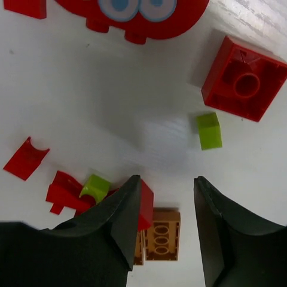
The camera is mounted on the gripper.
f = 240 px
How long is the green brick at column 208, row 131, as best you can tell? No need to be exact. Probably 2 cm.
